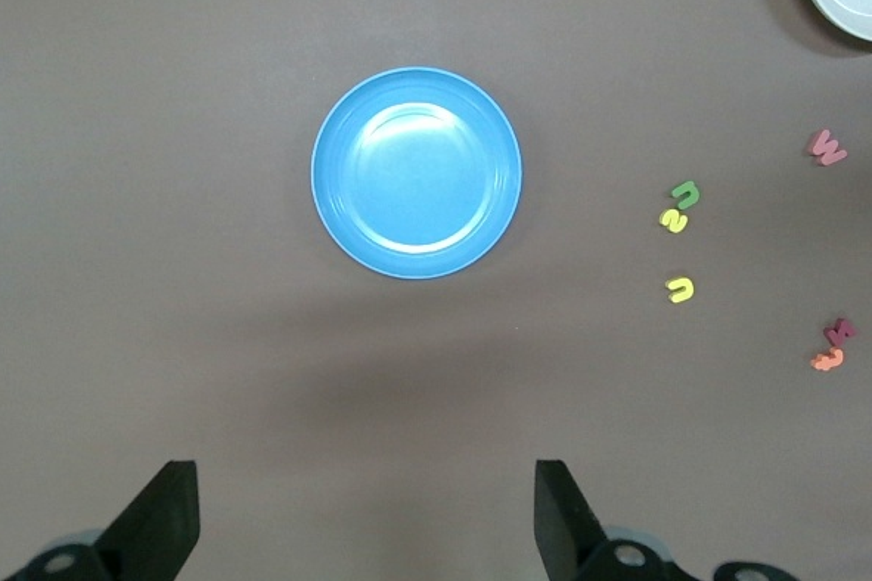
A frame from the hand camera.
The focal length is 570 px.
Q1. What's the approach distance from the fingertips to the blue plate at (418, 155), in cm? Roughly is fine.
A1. About 40 cm.

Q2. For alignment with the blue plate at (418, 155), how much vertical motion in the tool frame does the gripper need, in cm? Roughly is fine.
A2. Up 13 cm.

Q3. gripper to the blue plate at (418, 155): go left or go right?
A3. Right.

